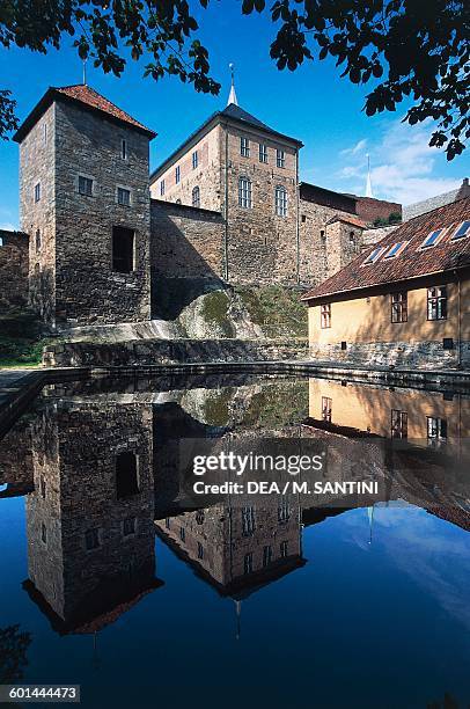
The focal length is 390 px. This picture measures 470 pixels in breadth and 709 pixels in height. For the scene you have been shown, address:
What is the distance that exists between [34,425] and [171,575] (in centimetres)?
449

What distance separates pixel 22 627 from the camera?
1.83 m

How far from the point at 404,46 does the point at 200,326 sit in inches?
844

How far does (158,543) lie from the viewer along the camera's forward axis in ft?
8.72

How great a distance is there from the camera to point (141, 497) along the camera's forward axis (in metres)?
3.41

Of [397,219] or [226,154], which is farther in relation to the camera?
[397,219]

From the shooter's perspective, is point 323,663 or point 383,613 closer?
point 323,663

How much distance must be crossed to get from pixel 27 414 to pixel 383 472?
5.92 m

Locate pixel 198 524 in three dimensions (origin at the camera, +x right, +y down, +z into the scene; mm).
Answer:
(-279, 1296, 2988)

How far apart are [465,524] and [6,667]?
296 cm

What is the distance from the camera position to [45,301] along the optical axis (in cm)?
2050

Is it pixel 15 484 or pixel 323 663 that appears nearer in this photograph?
pixel 323 663

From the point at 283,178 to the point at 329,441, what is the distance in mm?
32670

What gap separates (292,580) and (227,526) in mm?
789

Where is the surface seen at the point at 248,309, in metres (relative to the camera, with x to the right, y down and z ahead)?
(0.94, -3.16, 27.73)

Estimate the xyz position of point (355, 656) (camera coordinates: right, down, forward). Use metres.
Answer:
(0.49, 1.23, 1.60)

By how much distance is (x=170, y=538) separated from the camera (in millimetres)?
2770

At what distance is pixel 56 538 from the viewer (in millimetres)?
2730

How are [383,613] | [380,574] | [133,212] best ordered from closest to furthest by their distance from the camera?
[383,613] < [380,574] < [133,212]

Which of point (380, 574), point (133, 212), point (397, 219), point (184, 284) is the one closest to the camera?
point (380, 574)

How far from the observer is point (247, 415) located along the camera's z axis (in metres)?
7.22

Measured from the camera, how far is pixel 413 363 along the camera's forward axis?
15586mm

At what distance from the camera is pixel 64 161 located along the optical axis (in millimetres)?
19906
